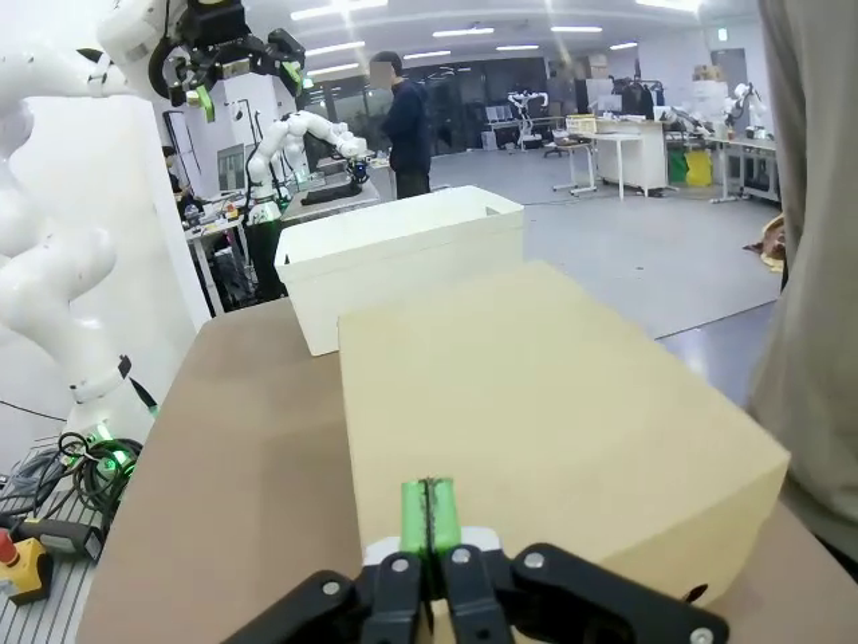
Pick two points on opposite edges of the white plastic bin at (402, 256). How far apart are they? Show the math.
Real span ≈ 33.4 cm
Opposite edges: (291, 297), (523, 208)
Apparent span = √((523 − 291)² + (297 − 208)²) = 248 px
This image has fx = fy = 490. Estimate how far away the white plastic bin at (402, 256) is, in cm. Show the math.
Depth = focal length × real span / apparent span = 490 × 33.4 / 248 = 66.0 cm
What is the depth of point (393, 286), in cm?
65.2
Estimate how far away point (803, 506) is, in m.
0.37
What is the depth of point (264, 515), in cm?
40.6
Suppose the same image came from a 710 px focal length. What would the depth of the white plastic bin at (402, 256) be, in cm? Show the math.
Depth = focal length × real span / apparent span = 710 × 33.4 / 248 = 95.6 cm
